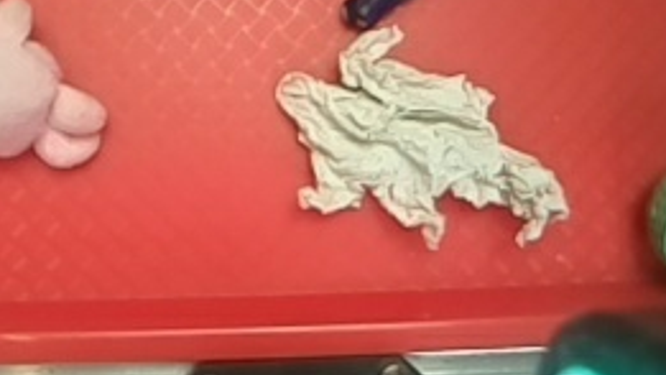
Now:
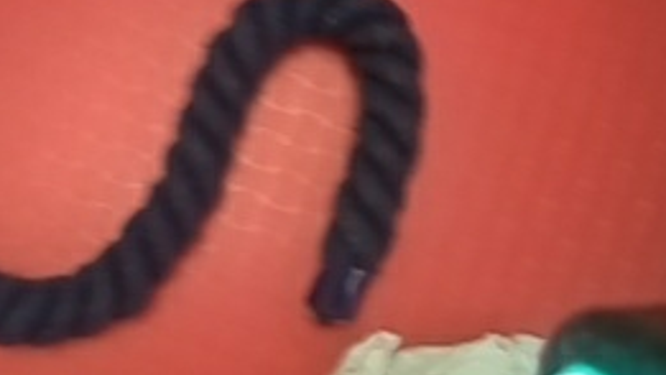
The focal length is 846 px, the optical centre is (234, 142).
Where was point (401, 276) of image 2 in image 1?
[417, 13]
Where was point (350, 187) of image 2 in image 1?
out of view
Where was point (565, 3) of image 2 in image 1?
out of view
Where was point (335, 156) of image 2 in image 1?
out of view
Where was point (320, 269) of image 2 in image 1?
out of view
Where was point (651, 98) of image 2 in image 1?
out of view
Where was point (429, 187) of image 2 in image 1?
out of view
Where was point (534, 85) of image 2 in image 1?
out of view
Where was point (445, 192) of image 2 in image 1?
out of view
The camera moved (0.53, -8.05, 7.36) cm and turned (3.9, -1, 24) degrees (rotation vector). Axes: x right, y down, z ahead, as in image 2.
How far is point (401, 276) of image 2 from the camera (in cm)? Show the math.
Same point in image 1: (417, 13)
Lens distortion: small
With the camera's turn undone = (417, 13) rotated by (-3.9, 1, -24) degrees = (374, 4)
Parallax in y = 4 - 276 = -272 px
Pixels from centre = 4 - 142 = -138 px
Depth = (focal length * move down - pixels from centre * move ahead) / parallax = (846 * (-8.05) - (-138) * 7.36) / (-272) = (-6810.3 - (-1015.68)) / (-272) = -5794.62 / (-272) = 21.3 cm
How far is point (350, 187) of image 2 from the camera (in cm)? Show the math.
Same point in image 1: out of view, so can't triangulate
Estimated depth ~ 21.2 cm
